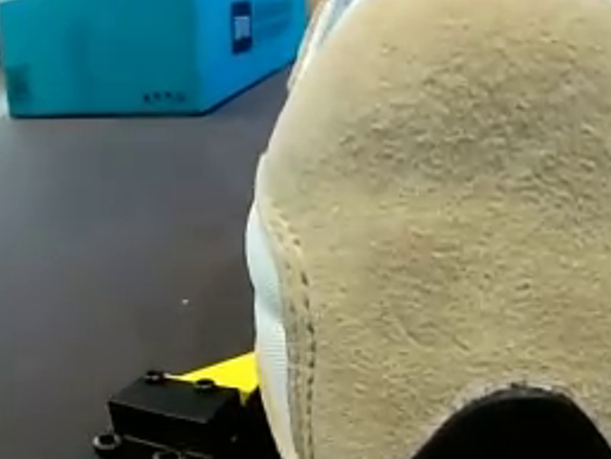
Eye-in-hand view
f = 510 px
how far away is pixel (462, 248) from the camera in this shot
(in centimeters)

About 6.4 cm.

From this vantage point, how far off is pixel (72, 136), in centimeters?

About 44.4 cm.

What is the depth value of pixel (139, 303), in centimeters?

About 20.8 cm.

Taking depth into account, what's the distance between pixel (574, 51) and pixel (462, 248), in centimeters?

About 3.1 cm.

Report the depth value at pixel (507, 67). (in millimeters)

About 58 mm.

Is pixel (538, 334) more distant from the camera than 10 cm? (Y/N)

N.

